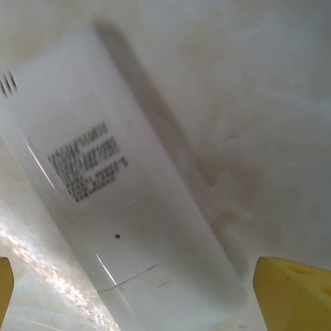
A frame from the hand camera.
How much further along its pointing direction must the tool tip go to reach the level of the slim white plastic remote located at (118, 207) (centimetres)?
Approx. 2 centimetres.

